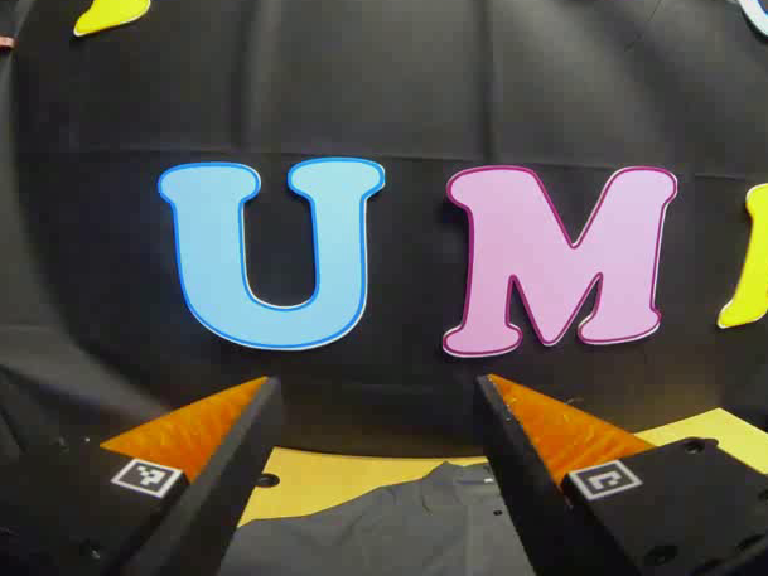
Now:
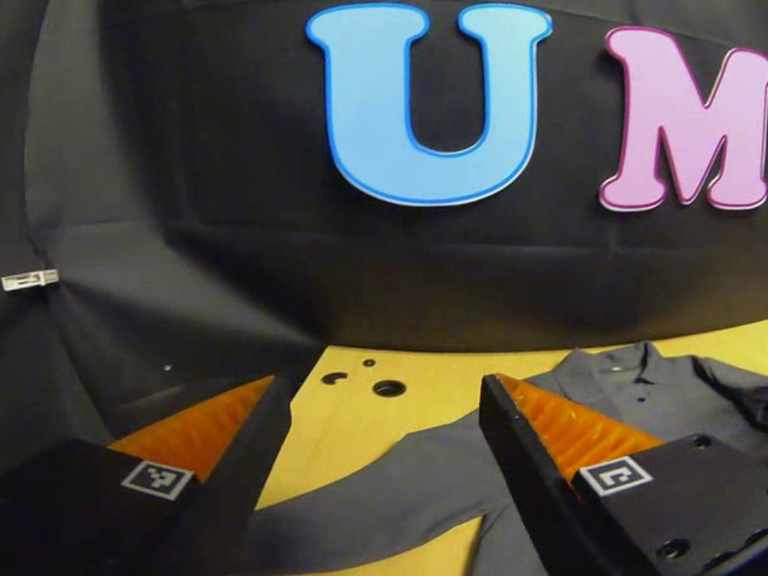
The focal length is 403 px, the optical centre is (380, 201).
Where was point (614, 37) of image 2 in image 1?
[457, 183]
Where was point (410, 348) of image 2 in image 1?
[290, 447]
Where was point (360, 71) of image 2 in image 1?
[202, 230]
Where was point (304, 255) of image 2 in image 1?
[179, 375]
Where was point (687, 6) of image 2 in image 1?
[562, 123]
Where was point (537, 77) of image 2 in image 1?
[368, 234]
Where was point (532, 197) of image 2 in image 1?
[374, 343]
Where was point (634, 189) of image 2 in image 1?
[483, 337]
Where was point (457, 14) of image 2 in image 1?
[287, 172]
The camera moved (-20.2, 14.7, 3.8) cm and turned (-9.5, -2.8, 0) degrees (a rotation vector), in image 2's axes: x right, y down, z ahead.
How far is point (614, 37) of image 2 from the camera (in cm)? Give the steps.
Same point in image 1: (457, 183)
Lens distortion: too large to triangulate
Depth: about 45.7 cm
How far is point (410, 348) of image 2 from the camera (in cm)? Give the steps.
Same point in image 1: (290, 447)
Lens distortion: too large to triangulate
Depth: about 68.6 cm
